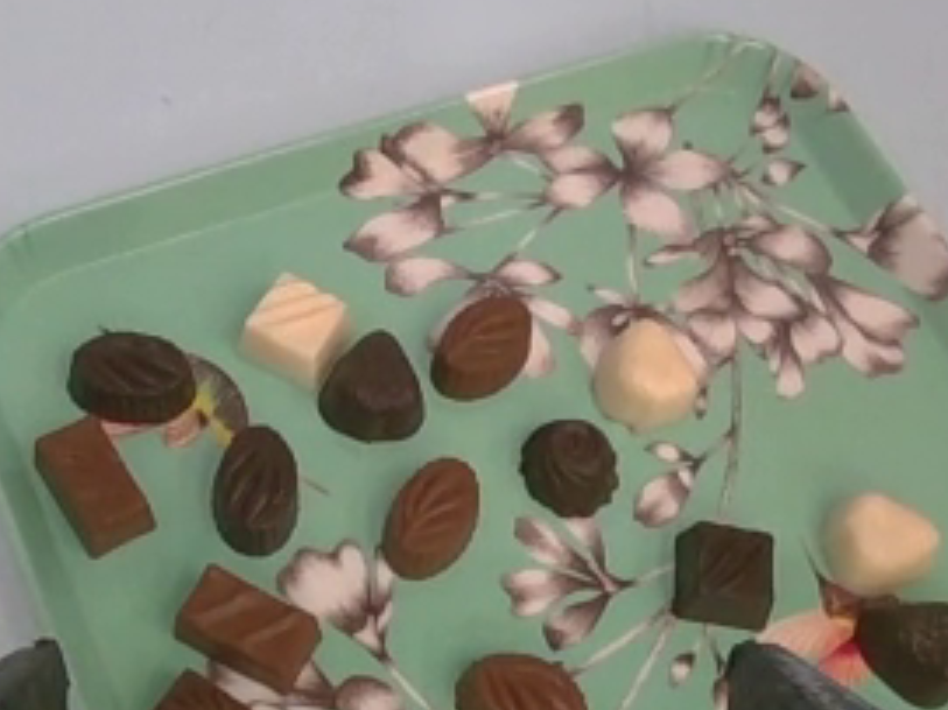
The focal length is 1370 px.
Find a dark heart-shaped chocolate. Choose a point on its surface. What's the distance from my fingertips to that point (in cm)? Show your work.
Where the fingertips would meet: pixel (393, 676), depth ≈ 14.9 cm
Dark heart-shaped chocolate: pixel (372, 389), depth ≈ 39.1 cm
Forward = object depth - fingertip depth = 39.1 - 14.9 = 24.2 cm
Right of the fingertips ≈ -0.9 cm
Down from the fingertips ≈ -5.3 cm
Straight-line distance = √(forward² + right² + down²) = √(24.2² + (-0.9)² + (-5.3)²) = 24.8 cm
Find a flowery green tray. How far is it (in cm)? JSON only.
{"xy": [697, 187], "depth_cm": 45.8}
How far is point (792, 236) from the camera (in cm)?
45.4
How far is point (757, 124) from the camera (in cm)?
47.4
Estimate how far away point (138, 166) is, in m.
0.435
